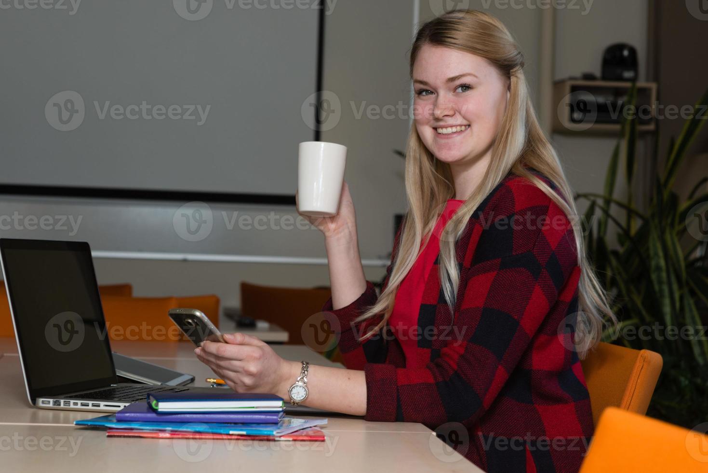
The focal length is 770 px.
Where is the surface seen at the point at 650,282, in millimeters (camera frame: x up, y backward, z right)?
(-170, -2879, 1106)

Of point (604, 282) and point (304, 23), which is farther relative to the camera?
point (304, 23)

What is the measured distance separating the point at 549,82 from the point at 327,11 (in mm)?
1425

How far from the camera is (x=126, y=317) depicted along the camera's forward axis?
230cm

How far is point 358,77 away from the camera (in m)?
4.83

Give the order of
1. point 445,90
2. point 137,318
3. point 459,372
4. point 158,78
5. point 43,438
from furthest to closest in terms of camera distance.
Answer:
1. point 158,78
2. point 137,318
3. point 445,90
4. point 459,372
5. point 43,438

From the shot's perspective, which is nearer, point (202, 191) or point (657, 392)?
point (657, 392)

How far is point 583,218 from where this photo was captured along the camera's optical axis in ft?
10.5

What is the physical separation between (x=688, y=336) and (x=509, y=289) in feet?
5.85

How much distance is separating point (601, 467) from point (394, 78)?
172 inches

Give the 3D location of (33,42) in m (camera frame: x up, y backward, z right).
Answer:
(1.14, -4.54, -1.89)

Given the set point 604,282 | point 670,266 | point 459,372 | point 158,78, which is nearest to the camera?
point 459,372

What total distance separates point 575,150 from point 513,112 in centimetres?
354

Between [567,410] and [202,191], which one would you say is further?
[202,191]

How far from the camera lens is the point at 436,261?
4.82ft

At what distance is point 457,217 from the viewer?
142 cm

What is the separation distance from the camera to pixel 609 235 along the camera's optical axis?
472cm

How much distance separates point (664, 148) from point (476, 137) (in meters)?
3.43

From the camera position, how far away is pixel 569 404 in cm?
130

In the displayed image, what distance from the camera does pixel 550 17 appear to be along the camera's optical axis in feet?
15.4

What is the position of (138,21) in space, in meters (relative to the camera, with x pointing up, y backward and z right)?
(1.29, -4.64, -1.30)

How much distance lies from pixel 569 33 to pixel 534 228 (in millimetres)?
3895

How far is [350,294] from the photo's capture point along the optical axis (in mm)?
1562
